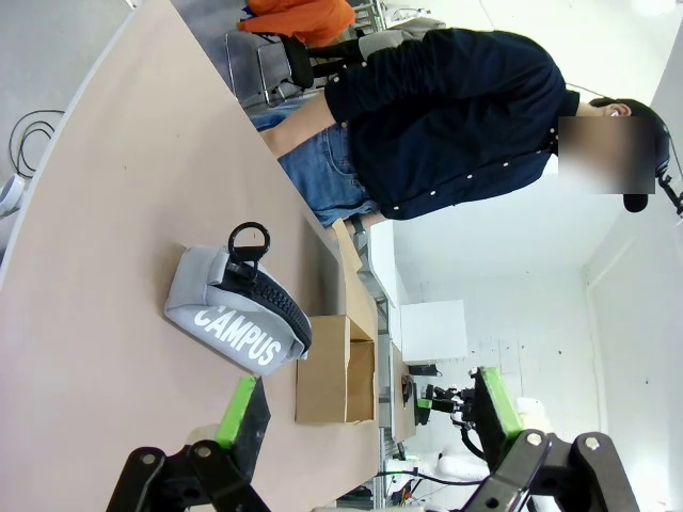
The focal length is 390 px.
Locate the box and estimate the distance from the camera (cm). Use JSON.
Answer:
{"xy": [333, 368], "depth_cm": 61.7}

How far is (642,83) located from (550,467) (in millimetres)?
2835

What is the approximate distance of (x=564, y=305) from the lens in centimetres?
321.9

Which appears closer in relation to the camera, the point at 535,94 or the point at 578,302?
the point at 535,94

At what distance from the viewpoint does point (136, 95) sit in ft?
1.034

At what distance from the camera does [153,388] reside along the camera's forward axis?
0.312m

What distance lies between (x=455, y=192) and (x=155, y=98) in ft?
2.201

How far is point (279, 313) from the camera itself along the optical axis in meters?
0.385

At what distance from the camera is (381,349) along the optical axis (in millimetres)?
2149

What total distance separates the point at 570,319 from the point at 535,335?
384mm

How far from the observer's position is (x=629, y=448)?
2.163 m

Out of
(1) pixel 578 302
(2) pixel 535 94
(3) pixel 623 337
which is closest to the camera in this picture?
(2) pixel 535 94

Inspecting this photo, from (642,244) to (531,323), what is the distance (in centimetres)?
138.6

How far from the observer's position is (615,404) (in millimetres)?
2530

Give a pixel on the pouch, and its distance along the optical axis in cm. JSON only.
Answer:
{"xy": [240, 321], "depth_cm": 41.0}

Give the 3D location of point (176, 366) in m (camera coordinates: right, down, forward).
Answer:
(-0.164, 0.103, 0.349)

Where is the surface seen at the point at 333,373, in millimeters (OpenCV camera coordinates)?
(-15, 183, 614)

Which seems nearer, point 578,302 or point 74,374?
point 74,374

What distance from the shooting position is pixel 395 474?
1856 mm
